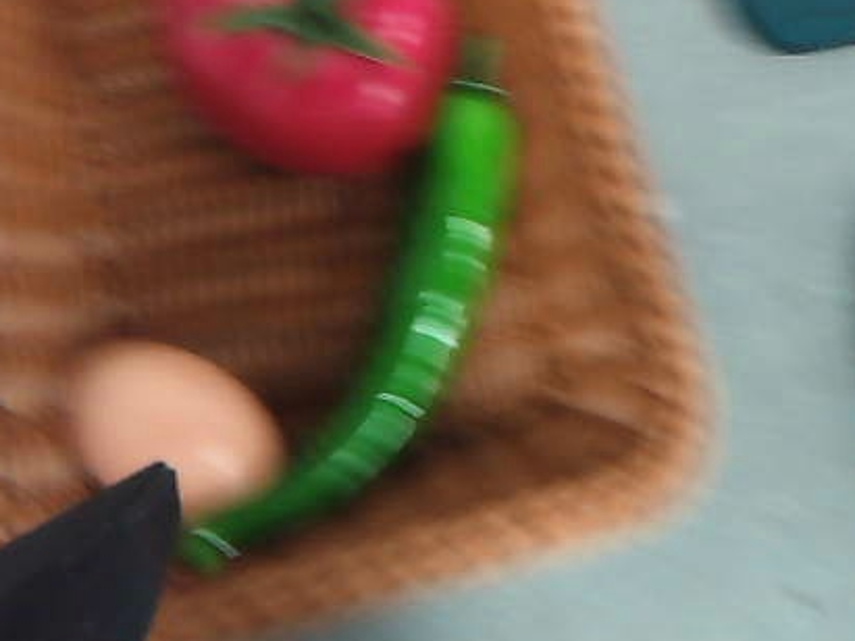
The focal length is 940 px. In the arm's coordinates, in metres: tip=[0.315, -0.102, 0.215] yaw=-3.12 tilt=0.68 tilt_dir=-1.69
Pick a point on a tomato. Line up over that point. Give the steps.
Tomato: pixel (311, 28)
Where the gripper would land: (484, 526)
Offset right in the image ≈ -0.049 m
Offset up in the image ≈ 0.131 m
Image right, in the arm's axes = (cos(yaw), sin(yaw)) = (cos(-3.12), sin(-3.12)) = (-1.000, -0.022)
Image up, in the arm's axes = (-sin(yaw), cos(yaw)) = (0.022, -1.000)
Move = offset right × image right + offset up × image up = -0.049 × (-1.000, -0.022) + 0.131 × (0.022, -1.000) = (0.052, -0.130) m
Target = tip + move = (0.315, -0.102) + (0.052, -0.130) = (0.367, -0.232) m
Distance to move = √(0.052² + (-0.130)²) = 0.140 m
Lined up already (within 0.02 m)? 0.140 ≥ 0.02, so no
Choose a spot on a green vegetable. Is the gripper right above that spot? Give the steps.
Green vegetable: pixel (448, 261)
Where the gripper would land: (484, 526)
Offset right in the image ≈ -0.010 m
Offset up in the image ≈ 0.078 m
Image right, in the arm's axes = (cos(yaw), sin(yaw)) = (cos(-3.12), sin(-3.12)) = (-1.000, -0.022)
Image up, in the arm's axes = (-sin(yaw), cos(yaw)) = (0.022, -1.000)
Move = offset right × image right + offset up × image up = -0.010 × (-1.000, -0.022) + 0.078 × (0.022, -1.000) = (0.012, -0.078) m
Target = tip + move = (0.315, -0.102) + (0.012, -0.078) = (0.327, -0.180) m
Distance to move = √(0.012² + (-0.078)²) = 0.079 m
Lined up (within 0.02 m)? 0.079 ≥ 0.02, so no
